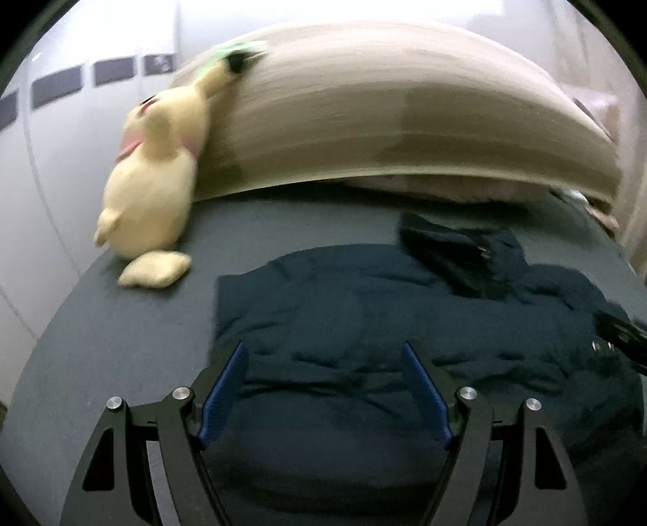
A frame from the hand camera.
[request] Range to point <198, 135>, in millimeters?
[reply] 314 mm
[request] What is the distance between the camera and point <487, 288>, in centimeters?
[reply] 23.2 cm
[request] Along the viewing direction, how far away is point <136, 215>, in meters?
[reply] 0.249 m
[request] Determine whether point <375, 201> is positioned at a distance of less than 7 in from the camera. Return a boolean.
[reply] false
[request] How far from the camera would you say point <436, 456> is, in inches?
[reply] 4.9 in
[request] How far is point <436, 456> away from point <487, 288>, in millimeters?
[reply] 186 mm
